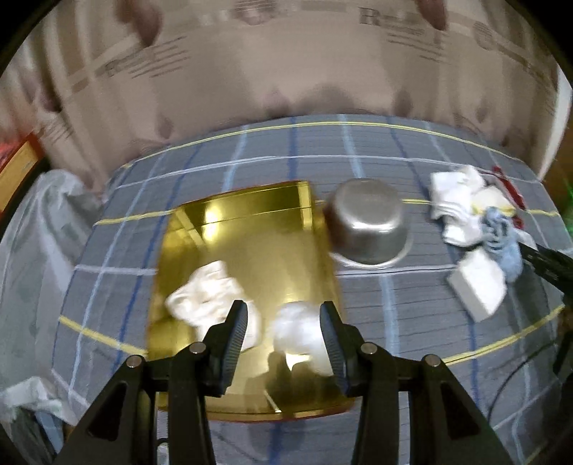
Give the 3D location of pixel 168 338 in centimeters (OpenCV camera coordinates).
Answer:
(-11.8, 9.4, 19.0)

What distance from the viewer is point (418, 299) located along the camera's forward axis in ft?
0.650

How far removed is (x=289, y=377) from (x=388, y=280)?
142 millimetres

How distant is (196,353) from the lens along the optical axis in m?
0.072

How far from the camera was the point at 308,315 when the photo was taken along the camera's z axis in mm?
174

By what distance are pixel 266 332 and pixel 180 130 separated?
1.640ft

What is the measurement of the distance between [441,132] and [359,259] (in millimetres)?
420

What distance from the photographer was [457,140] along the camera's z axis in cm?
35.2

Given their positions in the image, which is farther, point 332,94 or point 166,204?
point 332,94

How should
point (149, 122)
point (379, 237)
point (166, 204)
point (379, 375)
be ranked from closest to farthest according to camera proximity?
point (379, 375) → point (379, 237) → point (166, 204) → point (149, 122)

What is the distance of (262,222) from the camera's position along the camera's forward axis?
0.279m

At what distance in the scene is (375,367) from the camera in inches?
2.53

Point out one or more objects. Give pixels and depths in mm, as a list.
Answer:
- white crumpled wad (301, 329): 168 mm
- white scrunchie (204, 297): 206 mm
- upturned steel bowl (369, 225): 214 mm
- gold tray (250, 250): 258 mm

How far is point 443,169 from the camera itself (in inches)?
12.07

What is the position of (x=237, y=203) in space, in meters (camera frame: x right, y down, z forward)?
(-0.057, -0.054, 0.266)

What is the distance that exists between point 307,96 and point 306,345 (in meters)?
0.444

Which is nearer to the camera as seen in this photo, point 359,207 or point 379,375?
point 379,375

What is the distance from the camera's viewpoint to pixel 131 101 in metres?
0.349
